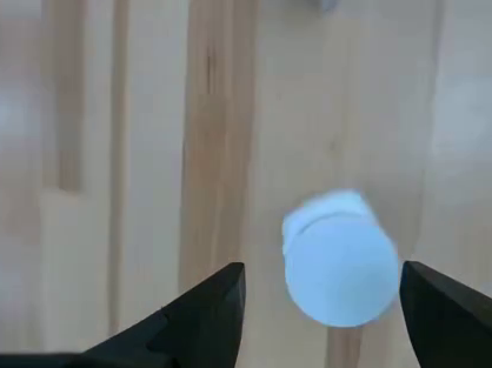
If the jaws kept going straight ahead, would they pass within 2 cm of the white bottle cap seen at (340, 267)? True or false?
true
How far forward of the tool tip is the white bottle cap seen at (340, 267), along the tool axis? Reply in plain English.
For the fingertips to be even with the white bottle cap seen at (340, 267), the arm must advance 2 cm.
